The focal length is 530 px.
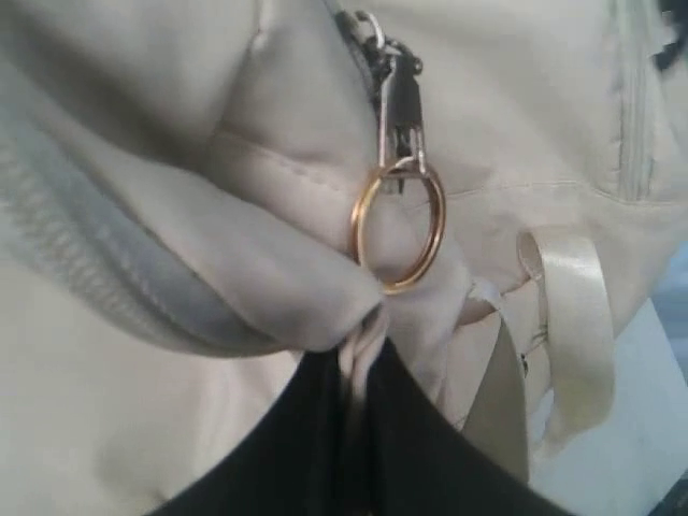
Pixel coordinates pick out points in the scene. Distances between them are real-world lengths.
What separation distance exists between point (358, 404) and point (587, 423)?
28.4 centimetres

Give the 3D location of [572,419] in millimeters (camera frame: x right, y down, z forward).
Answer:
(140, 113, 326)

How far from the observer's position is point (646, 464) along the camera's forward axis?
21.20 inches

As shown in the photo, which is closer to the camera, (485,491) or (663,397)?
(485,491)

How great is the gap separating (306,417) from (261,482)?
1.7 cm

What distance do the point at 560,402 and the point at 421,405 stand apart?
0.907ft

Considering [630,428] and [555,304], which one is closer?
[555,304]

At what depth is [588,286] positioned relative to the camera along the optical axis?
29.8 centimetres

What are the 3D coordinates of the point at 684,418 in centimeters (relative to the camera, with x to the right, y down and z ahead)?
(42.1, 22.8, 65.9)

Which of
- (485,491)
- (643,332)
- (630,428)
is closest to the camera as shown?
(485,491)

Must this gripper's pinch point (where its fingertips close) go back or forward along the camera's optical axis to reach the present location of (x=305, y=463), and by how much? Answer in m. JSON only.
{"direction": "back", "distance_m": 0.049}

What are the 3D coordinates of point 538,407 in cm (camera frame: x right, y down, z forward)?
(12.0, 10.6, 32.7)

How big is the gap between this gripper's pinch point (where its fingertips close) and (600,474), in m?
0.457

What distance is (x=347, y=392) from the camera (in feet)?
0.320

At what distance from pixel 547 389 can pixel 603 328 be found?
53 millimetres

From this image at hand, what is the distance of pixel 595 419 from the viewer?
0.321m

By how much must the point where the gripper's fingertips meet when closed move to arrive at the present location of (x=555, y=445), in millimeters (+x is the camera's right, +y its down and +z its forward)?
(135, 104, 224)

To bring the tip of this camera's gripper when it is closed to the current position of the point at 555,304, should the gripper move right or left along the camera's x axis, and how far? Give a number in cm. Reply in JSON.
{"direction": "right", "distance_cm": 11.7}

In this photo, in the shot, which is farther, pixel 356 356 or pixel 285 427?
pixel 356 356

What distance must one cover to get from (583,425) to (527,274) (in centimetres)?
10.5

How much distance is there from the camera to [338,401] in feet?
0.302

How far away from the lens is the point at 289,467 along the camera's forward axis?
69 millimetres

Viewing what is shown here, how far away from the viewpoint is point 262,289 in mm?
107

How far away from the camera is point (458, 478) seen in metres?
0.066

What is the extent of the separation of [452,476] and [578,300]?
260 millimetres

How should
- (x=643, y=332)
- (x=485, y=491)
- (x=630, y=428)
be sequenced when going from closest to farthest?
(x=485, y=491), (x=630, y=428), (x=643, y=332)

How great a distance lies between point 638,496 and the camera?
50.2 cm
